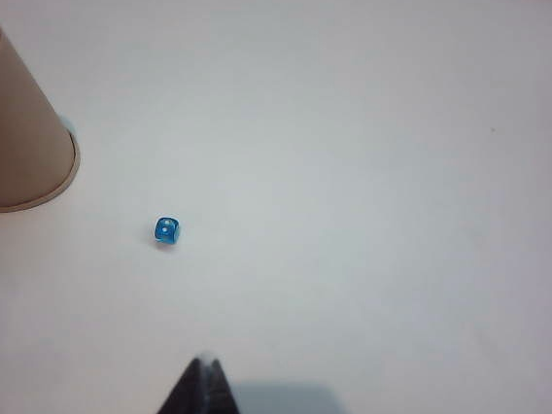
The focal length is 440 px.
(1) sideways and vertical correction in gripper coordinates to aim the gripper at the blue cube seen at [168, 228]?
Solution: Move 3.8 centimeters to the left and 6.9 centimeters down.
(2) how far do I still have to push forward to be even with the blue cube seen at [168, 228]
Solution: Something like 13.9 centimeters.
